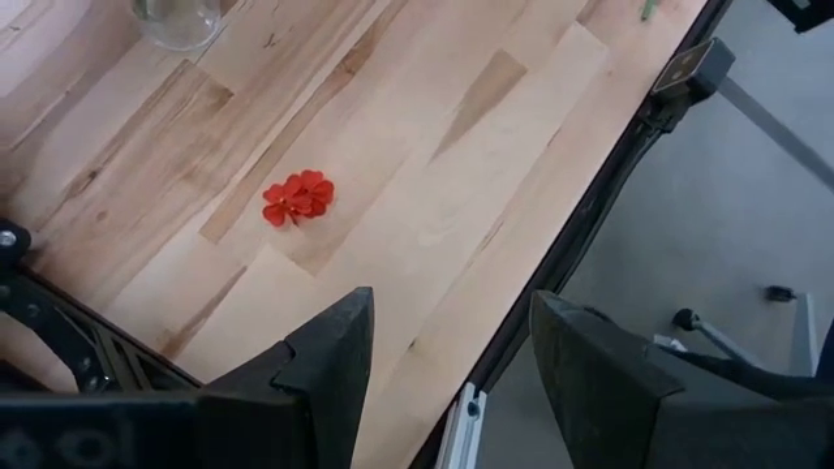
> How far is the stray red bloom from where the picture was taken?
about 31.0 centimetres
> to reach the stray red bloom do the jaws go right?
no
